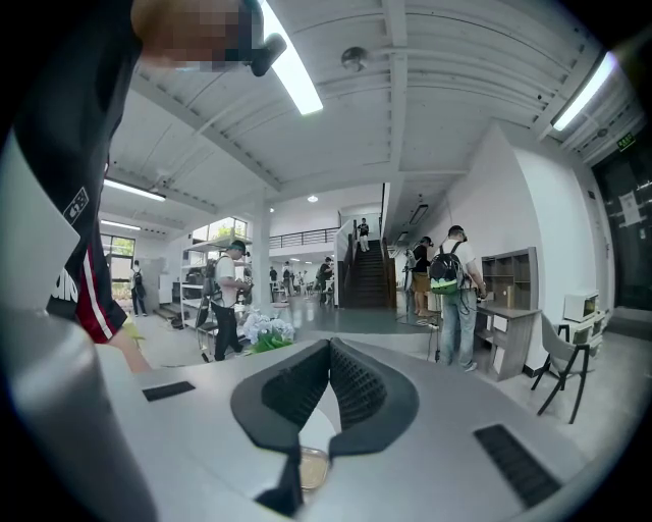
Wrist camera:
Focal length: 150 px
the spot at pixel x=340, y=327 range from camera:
2.55 m
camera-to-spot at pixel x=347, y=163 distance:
2.25 m
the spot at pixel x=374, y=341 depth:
2.08 m
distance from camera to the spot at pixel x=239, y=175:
2.29 m
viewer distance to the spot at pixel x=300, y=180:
2.58 m
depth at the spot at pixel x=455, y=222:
2.47 m
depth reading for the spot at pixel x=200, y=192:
2.51 m
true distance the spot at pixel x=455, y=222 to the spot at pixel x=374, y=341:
2.67 m
